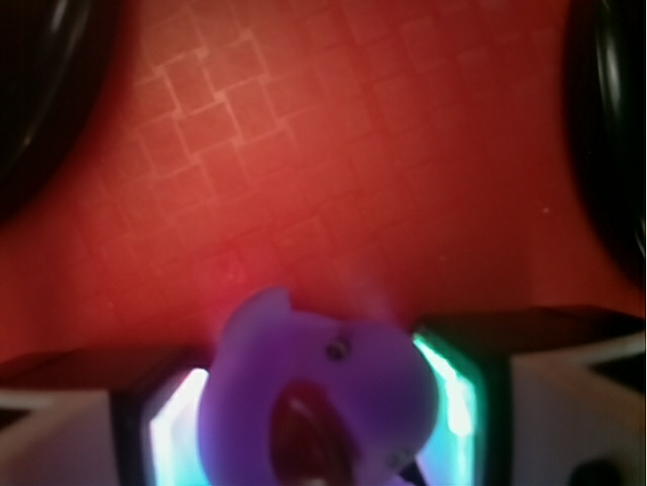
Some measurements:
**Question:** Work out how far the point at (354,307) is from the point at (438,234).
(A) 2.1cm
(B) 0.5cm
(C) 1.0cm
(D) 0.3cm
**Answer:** (A)

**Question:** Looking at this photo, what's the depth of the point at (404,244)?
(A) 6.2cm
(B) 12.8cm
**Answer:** (A)

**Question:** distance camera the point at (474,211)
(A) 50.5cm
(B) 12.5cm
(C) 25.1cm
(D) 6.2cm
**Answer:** (D)

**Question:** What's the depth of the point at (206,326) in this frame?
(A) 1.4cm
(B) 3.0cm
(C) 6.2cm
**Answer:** (C)

